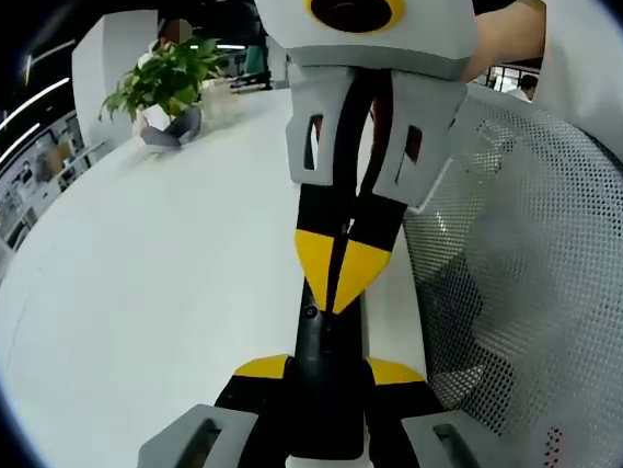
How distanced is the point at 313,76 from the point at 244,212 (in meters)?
0.177

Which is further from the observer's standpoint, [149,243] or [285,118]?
[285,118]

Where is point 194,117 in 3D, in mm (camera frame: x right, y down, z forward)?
(-300, -291, 477)

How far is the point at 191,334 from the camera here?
138 mm

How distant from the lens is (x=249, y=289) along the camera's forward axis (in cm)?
16.7

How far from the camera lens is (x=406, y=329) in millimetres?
133

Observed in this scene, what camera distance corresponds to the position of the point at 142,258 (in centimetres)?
19.7

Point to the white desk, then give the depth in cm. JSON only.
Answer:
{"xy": [156, 278], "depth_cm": 17.7}

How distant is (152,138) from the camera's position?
0.393 meters

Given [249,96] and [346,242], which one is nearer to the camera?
[346,242]

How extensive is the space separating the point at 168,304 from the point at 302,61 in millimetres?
189

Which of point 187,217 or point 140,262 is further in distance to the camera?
point 187,217

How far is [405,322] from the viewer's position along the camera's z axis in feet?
0.449

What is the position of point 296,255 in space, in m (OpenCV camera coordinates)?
(-0.013, 0.018, 0.191)

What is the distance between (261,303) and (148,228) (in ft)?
0.630

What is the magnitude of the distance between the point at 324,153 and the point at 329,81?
34 mm

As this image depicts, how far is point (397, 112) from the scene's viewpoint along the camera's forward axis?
0.082m

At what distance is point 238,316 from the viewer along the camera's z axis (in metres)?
0.150

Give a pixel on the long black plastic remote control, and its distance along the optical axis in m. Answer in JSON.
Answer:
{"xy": [325, 383], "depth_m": 0.093}
